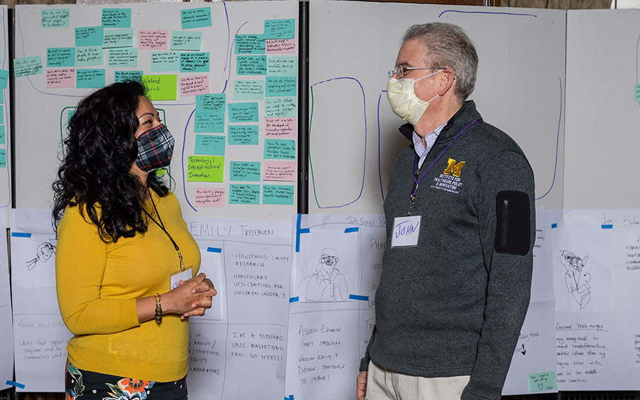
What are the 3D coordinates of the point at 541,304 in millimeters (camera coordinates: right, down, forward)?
(917, 435, 2635)

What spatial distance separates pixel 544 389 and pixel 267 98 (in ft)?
5.47

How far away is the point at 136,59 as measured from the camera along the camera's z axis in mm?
2555

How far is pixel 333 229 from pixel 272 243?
10.0 inches

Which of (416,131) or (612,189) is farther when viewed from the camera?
(612,189)

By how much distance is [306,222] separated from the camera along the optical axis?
2.57 meters

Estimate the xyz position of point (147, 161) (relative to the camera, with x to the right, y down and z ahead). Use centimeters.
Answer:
(-46, -10, 166)

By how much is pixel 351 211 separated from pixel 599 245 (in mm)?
1045

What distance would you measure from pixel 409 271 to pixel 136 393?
747 mm

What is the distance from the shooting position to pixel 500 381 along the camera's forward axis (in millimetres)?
1435

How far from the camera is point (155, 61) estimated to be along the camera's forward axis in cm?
256

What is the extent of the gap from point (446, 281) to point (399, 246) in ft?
0.53

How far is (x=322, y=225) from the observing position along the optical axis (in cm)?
258

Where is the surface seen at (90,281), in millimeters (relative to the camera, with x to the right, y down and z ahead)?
(-554, 197, 1494)

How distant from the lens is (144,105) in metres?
1.68

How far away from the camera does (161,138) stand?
5.45 feet

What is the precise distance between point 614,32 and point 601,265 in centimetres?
96

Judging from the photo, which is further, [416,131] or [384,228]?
[384,228]

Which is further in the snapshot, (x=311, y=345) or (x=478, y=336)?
(x=311, y=345)

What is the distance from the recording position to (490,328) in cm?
145

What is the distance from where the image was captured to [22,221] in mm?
2536
